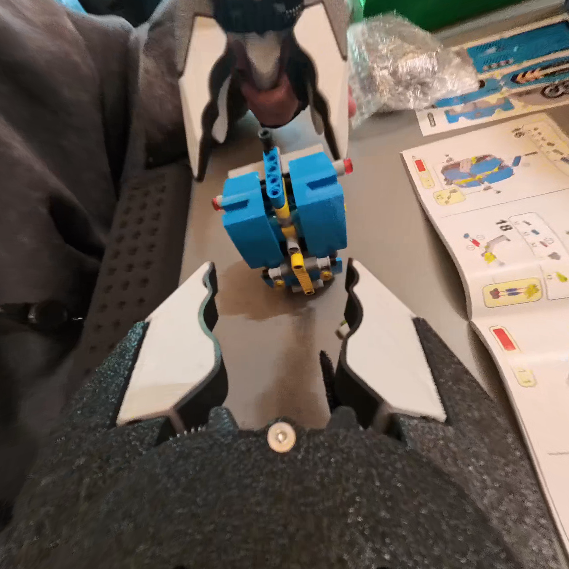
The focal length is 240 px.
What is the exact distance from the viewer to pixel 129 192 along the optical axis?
1.024ft

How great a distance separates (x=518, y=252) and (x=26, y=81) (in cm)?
45.9

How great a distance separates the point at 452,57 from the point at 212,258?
0.319m

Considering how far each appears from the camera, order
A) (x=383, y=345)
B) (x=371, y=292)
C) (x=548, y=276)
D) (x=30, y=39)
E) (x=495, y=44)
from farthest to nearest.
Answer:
(x=495, y=44)
(x=30, y=39)
(x=548, y=276)
(x=371, y=292)
(x=383, y=345)

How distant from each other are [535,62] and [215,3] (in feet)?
1.063

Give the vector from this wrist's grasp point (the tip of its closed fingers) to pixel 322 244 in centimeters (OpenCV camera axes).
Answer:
(2.3, -0.9, -1.0)

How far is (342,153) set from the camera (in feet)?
0.532

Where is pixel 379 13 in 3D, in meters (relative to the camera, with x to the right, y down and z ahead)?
(0.113, -0.321, 0.283)

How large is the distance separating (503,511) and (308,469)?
3.7 cm

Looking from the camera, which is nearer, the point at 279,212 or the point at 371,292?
the point at 371,292

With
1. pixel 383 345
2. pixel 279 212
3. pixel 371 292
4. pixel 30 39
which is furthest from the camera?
pixel 30 39

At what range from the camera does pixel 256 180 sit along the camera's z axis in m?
0.127

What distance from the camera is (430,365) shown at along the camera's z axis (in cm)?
7.1

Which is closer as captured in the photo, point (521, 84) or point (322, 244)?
point (322, 244)

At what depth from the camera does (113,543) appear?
0.038 meters

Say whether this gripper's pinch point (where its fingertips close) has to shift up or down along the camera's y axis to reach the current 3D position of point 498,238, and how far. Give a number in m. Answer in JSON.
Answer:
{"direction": "up", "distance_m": 0.020}

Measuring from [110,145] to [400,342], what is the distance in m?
0.421

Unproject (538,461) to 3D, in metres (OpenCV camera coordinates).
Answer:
(0.148, 0.103, 0.139)

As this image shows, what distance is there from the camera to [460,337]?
0.584 ft

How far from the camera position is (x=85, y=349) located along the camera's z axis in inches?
9.23

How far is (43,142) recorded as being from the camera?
25.2 centimetres

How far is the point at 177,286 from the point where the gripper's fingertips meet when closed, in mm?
158

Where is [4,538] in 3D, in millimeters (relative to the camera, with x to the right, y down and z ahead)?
(-226, 204, 192)

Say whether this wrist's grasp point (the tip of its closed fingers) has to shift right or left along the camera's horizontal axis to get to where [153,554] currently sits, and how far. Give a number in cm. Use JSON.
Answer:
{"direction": "left", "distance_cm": 2.0}

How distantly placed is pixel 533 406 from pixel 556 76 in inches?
12.50

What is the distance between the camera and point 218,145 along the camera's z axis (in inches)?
13.10
